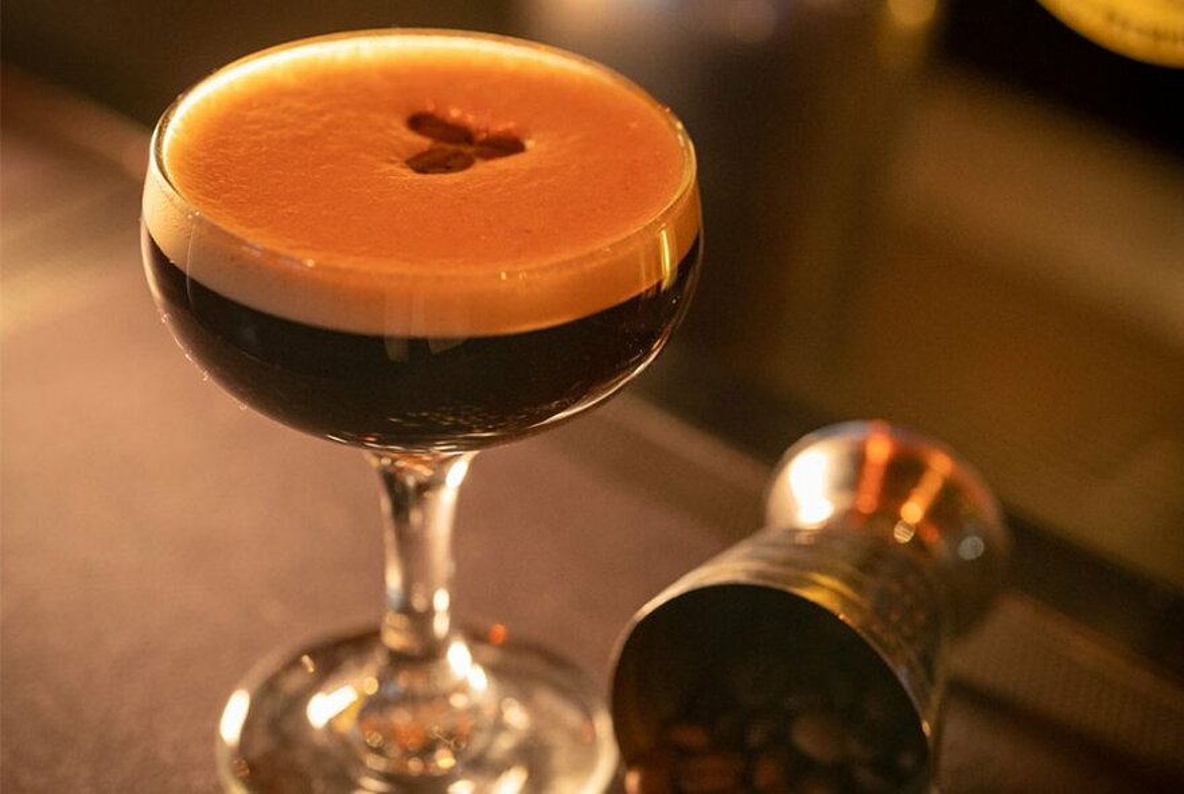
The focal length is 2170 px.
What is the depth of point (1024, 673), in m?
0.43
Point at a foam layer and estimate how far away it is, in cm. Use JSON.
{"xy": [394, 229], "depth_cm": 33.5}
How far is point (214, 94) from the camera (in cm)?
36.4
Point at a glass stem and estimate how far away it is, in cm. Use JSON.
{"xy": [420, 549], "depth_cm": 40.6}
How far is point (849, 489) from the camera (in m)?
0.44
